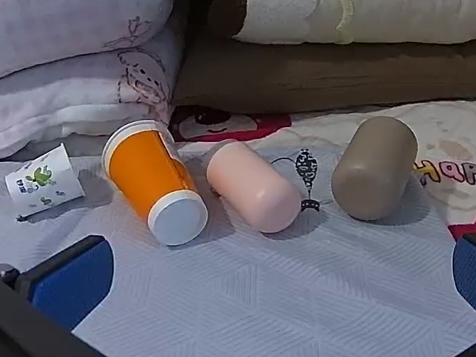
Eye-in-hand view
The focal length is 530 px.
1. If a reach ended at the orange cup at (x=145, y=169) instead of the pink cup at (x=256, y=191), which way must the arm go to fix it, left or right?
right
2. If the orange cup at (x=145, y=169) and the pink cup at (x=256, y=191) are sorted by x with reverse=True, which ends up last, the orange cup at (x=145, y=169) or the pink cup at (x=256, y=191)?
the orange cup
